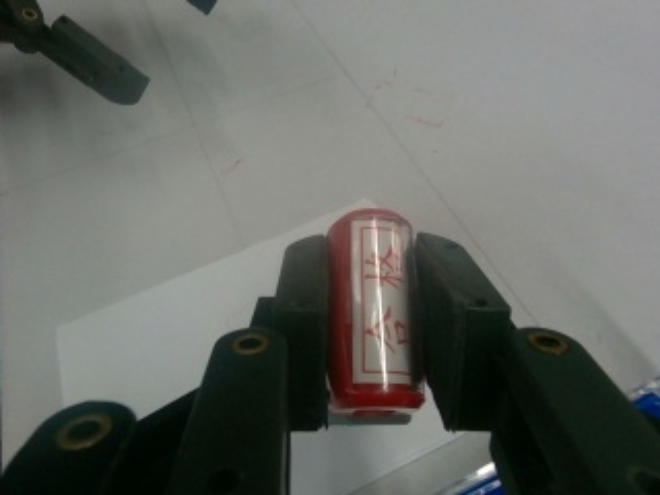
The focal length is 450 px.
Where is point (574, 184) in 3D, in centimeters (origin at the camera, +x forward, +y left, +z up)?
(20.4, -11.2, 2.9)

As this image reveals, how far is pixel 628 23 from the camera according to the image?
266mm

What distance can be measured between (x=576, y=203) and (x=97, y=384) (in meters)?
0.21

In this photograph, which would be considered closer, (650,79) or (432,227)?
(432,227)

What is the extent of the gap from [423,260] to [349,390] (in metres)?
0.03

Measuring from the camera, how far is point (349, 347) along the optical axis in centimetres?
8.4

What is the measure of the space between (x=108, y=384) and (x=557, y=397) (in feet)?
0.53

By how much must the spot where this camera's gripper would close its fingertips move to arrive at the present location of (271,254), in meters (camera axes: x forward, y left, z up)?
(0.082, 0.035, 0.003)

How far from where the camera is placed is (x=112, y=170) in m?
0.23

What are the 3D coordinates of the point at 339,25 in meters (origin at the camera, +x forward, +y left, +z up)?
(0.286, -0.006, 0.142)

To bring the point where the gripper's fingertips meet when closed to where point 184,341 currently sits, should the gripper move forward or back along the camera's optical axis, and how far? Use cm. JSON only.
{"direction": "forward", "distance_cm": 6.3}

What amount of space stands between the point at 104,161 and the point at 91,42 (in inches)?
2.65

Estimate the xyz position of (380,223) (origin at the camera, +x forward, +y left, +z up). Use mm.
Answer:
(95, -11, 5)

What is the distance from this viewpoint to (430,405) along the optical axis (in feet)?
0.51

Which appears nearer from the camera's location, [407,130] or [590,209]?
[590,209]

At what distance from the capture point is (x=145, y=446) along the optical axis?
0.06 m

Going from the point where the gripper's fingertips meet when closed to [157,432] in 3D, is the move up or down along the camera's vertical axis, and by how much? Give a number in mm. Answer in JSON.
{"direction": "down", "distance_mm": 20}

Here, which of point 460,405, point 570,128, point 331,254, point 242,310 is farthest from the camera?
point 570,128

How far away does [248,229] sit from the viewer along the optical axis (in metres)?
0.20

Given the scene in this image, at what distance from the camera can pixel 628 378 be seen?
15.7 centimetres

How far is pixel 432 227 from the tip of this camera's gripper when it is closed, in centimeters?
9.3

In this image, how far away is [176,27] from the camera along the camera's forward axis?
0.974ft

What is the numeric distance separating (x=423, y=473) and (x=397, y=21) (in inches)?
10.16

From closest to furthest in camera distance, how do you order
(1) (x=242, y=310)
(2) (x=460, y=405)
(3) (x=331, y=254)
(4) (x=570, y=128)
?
(2) (x=460, y=405) → (3) (x=331, y=254) → (1) (x=242, y=310) → (4) (x=570, y=128)

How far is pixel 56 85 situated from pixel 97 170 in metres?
0.08

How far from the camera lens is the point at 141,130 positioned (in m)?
0.25
